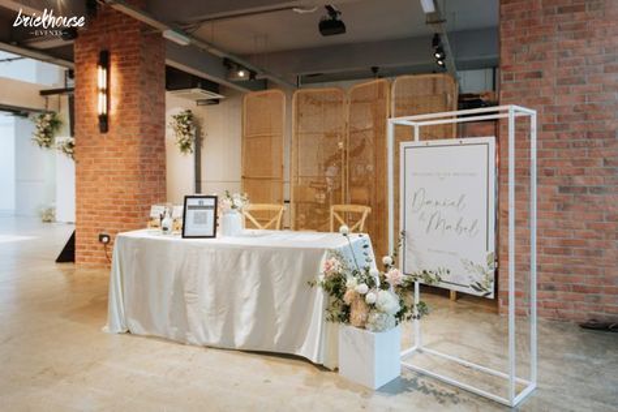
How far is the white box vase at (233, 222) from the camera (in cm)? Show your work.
Endpoints: (231, 209), (231, 235)
Real size ≈ 19.1 cm
Size in the image = 235 − 209 = 26 px
Focal length ≈ 470 px
Distance = focal length × real size / size in the image = 470 × 19.1 / 26 = 345.3 cm
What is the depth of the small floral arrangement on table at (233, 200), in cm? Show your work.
Endpoints: (221, 201), (249, 201)
Real size ≈ 20.8 cm
Size in the image = 249 − 221 = 28 px
Distance = focal length × real size / size in the image = 470 × 20.8 / 28 = 349.1 cm
